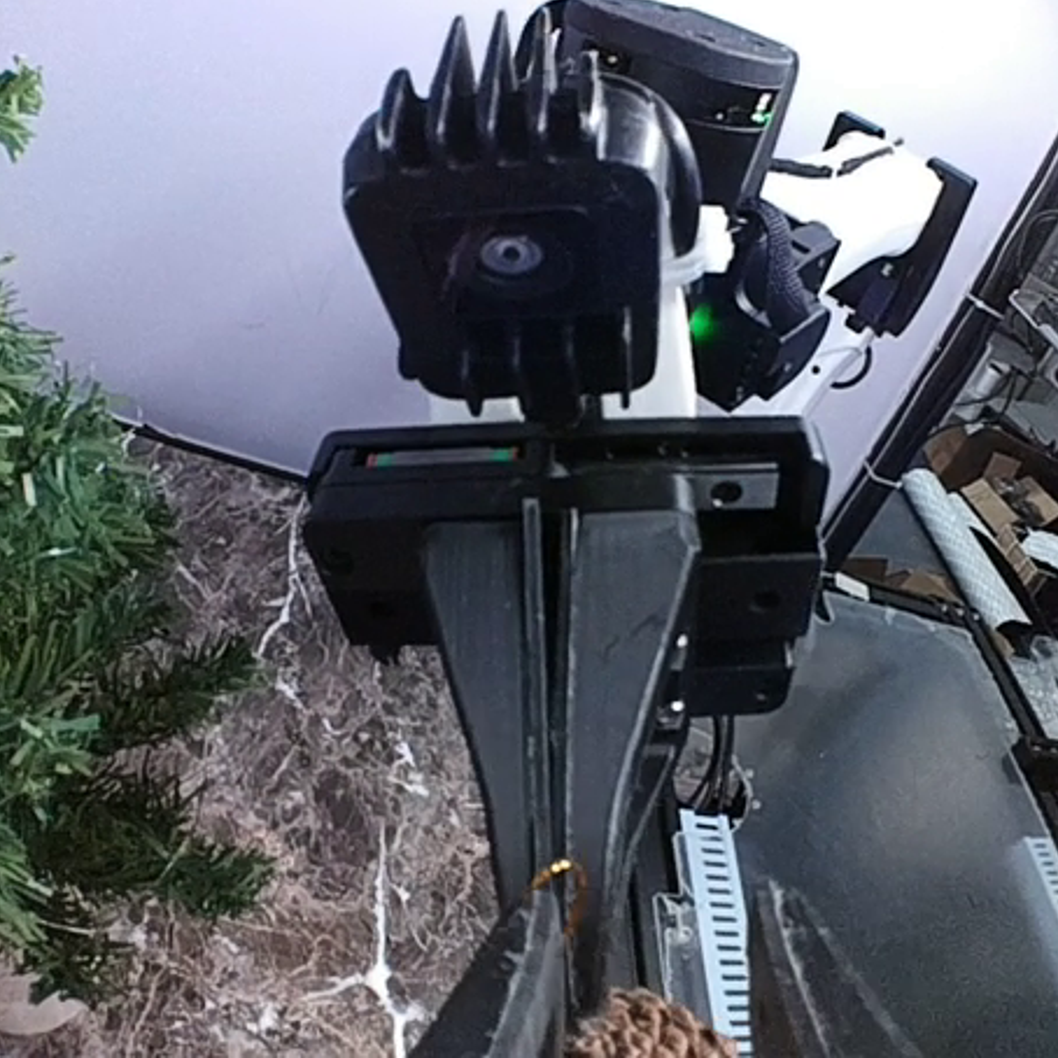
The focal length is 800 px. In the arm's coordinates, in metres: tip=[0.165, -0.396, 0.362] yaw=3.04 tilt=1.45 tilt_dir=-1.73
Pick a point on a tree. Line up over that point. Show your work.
Tree: at (54, 672)
Going straight down, the gripper lands at: (606, 977)
Offset right in the picture: about -0.141 m
Offset up in the picture: about 0.083 m
Picture right, in the arm's axes = (cos(yaw), sin(yaw)) = (cos(3.04), sin(3.04)) = (-0.995, 0.101)
Picture up, in the arm's axes = (-sin(yaw), cos(yaw)) = (-0.101, -0.995)
Move = offset right * picture right + offset up * picture up = -0.141 * (-0.995, 0.101) + 0.083 * (-0.101, -0.995) = (0.132, -0.097) m
New position = tip + move = (0.165, -0.396) + (0.132, -0.097) = (0.297, -0.493) m
Distance to move = sqrt(0.132^2 + (-0.097)^2) = 0.164 m
Lined up to begin with (within 0.02 m)? 0.164 >= 0.02, so no
